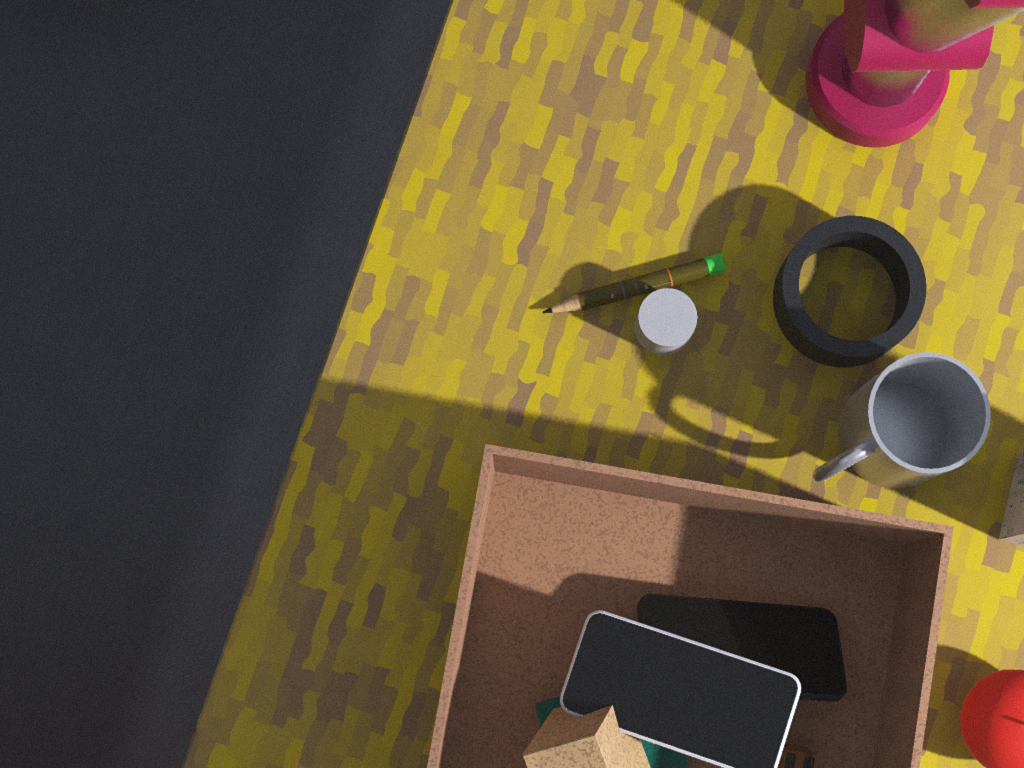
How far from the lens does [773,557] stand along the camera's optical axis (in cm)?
126.1

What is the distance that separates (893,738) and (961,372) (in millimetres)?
243

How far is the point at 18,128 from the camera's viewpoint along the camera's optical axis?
209.8 centimetres

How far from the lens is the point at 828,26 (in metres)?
1.286

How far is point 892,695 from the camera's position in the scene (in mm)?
1215

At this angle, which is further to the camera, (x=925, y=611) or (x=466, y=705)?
(x=466, y=705)

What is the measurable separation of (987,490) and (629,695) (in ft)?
0.985

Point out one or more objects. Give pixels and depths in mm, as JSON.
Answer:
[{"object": "marker", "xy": [642, 284], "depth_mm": 1278}, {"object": "phone", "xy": [681, 692], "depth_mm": 1175}]

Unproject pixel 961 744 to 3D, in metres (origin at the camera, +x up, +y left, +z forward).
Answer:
(-0.247, -0.308, 1.245)

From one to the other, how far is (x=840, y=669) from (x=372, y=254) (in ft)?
1.424

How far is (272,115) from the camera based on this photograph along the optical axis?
209.9cm

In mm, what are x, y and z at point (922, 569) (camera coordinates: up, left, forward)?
(-121, -269, 1191)

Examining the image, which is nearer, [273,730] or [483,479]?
[483,479]

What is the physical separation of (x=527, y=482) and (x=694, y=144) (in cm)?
27.2

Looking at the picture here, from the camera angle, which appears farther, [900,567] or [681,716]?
[900,567]

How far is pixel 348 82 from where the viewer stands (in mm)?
2105

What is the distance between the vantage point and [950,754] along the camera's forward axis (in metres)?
1.244

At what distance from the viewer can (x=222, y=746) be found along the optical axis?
49.06 inches
